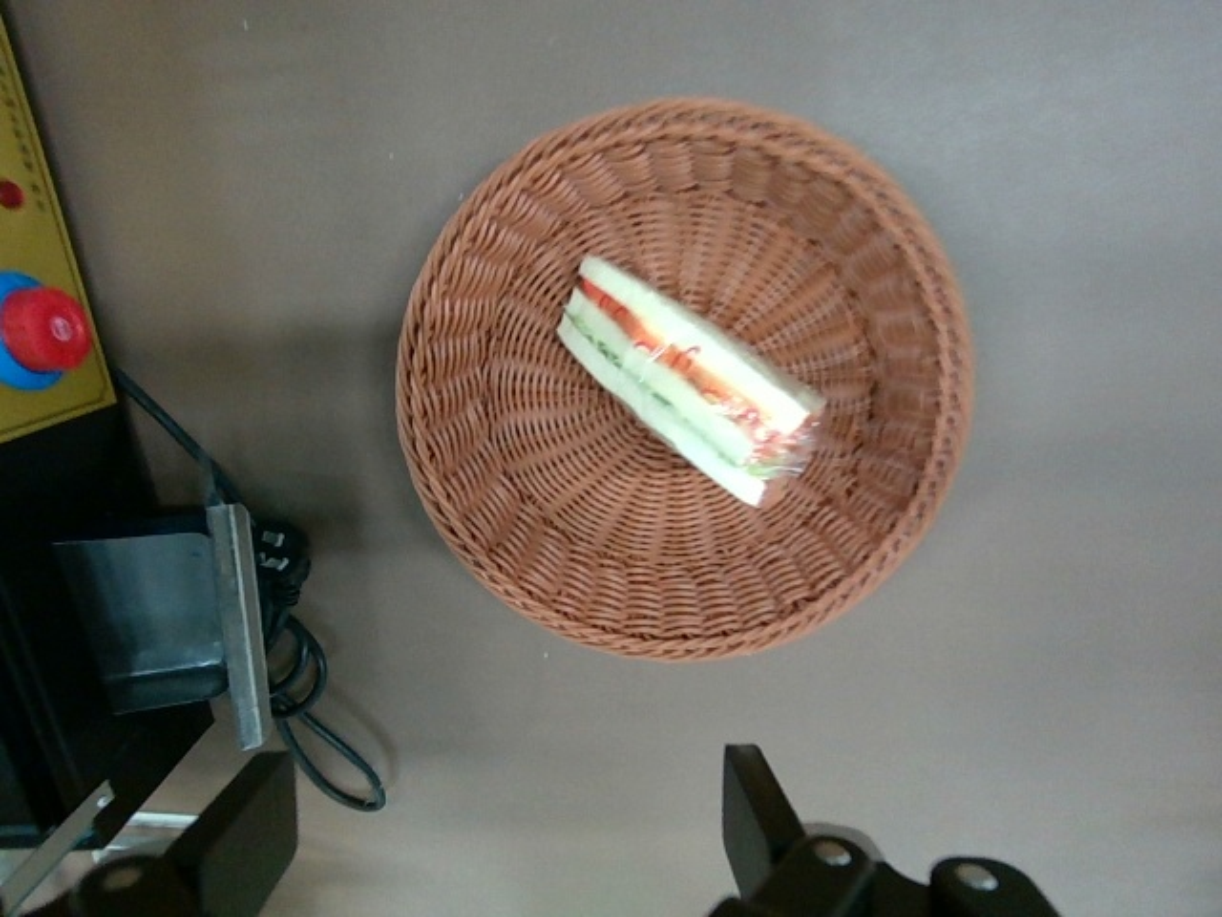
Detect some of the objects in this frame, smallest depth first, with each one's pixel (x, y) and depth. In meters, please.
- wrapped sandwich: [749, 426], 0.309 m
- brown wicker basket: [768, 224], 0.389 m

